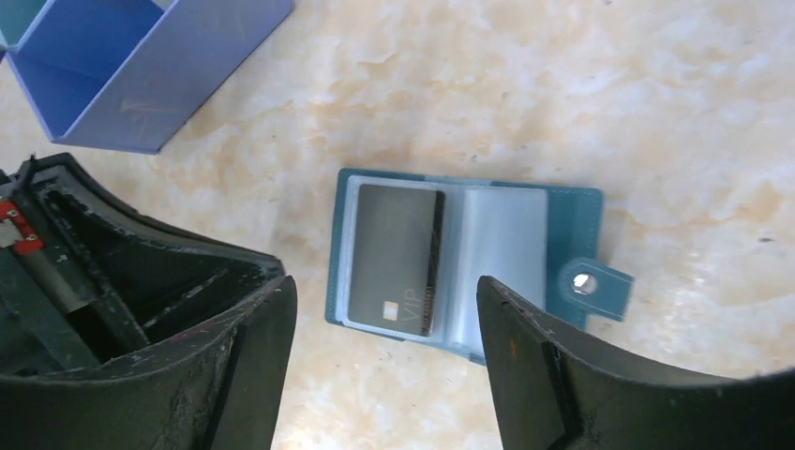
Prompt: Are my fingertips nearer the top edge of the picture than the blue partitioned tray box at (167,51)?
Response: No.

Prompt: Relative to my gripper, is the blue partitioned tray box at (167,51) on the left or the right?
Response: With respect to the fingers, the blue partitioned tray box at (167,51) is located on the left.

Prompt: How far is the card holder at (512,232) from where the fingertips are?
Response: Right now, the card holder at (512,232) is 3.0 in from the gripper tips.

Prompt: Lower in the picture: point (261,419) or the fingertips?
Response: Point (261,419) is lower in the picture.

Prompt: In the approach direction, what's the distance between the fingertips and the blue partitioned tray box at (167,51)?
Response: Counting only the direction the gripper points, the blue partitioned tray box at (167,51) is ahead of the jaw tips by 6.3 in.

